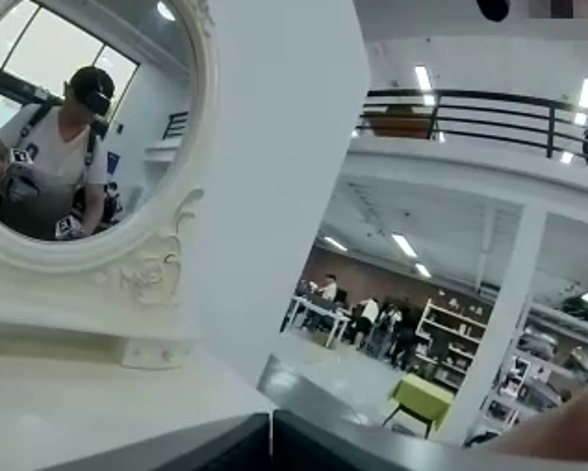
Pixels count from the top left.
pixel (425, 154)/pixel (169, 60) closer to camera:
Pixel (169, 60)
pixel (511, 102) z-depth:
262 cm
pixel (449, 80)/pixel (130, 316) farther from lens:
Pixel (449, 80)
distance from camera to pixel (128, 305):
56 cm
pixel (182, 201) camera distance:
62 cm
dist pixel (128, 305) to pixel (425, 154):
285 cm
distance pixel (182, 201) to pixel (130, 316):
30 cm
